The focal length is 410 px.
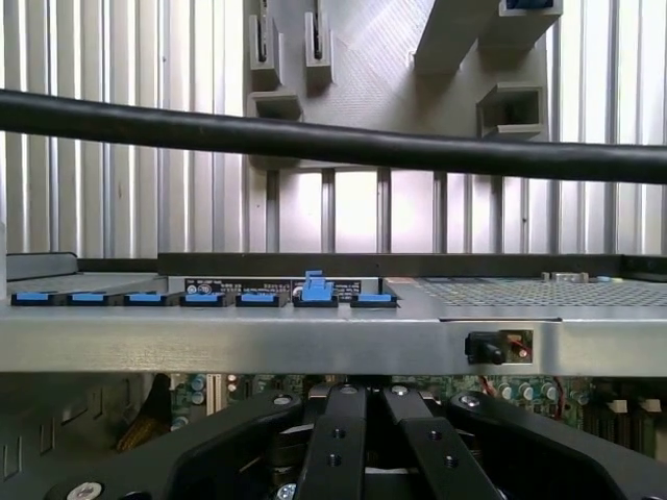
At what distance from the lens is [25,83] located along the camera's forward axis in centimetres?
28.7

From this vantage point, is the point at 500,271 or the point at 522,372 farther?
the point at 500,271

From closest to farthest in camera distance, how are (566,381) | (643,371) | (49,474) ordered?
(643,371)
(49,474)
(566,381)

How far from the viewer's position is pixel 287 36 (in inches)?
10.99

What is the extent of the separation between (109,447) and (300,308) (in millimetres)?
163

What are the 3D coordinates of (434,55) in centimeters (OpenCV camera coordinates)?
(6.5, -12.7, 26.0)

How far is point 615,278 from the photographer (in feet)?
0.837

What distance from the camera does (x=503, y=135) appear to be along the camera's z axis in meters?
0.249

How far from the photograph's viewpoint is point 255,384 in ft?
0.894

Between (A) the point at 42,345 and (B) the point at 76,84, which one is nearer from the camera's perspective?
(A) the point at 42,345

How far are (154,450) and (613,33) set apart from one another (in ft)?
1.200

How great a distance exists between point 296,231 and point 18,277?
0.552 ft

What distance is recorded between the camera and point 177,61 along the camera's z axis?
0.940 feet

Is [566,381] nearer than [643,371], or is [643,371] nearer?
[643,371]

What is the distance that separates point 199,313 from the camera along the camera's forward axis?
5.11 inches

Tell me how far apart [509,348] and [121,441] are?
0.195 meters

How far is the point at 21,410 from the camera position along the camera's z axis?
0.159 metres

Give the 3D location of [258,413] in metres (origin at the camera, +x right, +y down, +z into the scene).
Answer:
(-0.019, 0.040, 0.103)

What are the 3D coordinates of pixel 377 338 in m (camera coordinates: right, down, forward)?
(0.013, 0.024, 0.119)

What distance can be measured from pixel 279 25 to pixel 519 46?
0.534 feet

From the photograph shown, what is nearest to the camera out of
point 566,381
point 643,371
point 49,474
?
point 643,371

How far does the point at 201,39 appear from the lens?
0.286 metres

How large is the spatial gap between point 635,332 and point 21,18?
0.401m
